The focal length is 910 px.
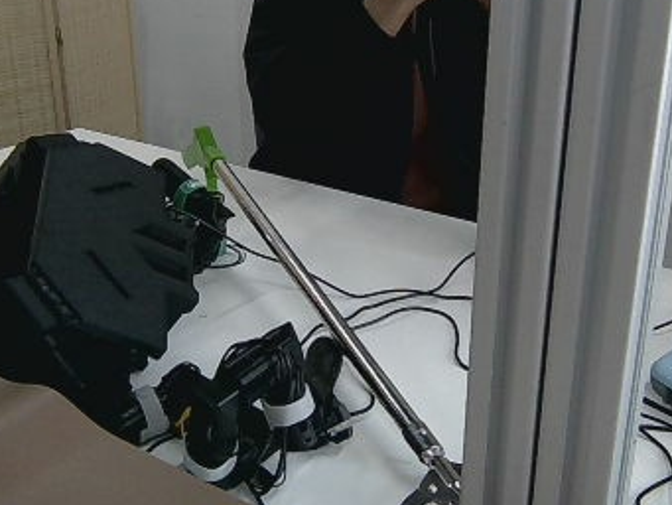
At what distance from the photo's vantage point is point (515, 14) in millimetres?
309

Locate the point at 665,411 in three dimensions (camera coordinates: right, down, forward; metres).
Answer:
(0.288, 0.139, 0.803)

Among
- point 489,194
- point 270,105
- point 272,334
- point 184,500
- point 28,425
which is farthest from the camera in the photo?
point 270,105

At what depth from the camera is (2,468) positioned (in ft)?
1.802

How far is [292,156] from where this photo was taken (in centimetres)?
145.6

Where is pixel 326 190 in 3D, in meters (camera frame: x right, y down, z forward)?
(-0.014, -0.090, 1.316)

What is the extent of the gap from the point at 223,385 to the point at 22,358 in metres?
0.180

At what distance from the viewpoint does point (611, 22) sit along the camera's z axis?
0.292 meters

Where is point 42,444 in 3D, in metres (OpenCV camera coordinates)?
(-0.181, 0.119, 0.568)

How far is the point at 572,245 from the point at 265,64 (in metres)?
1.160

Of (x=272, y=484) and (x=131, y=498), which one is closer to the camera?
(x=131, y=498)

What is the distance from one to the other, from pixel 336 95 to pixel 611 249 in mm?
1097

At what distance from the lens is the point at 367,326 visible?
37.12 inches

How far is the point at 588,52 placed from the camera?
0.299 meters

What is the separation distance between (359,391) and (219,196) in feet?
1.095

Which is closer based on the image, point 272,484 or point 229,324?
point 272,484

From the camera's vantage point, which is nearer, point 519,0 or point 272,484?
point 519,0

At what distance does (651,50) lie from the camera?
28.8 centimetres

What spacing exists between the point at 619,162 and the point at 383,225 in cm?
88.1

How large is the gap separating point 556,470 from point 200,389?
1.043 feet

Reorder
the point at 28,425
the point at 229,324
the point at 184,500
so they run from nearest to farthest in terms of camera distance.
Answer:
the point at 184,500 < the point at 28,425 < the point at 229,324

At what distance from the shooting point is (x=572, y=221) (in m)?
0.322

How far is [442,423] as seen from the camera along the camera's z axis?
78.5cm
